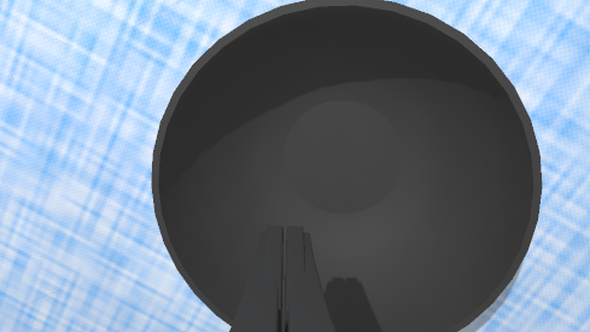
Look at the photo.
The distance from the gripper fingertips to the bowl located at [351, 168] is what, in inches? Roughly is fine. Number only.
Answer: 4
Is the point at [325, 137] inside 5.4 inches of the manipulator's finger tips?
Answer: yep
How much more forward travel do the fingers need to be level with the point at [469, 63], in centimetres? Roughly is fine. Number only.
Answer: 6
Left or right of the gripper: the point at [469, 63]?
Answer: right
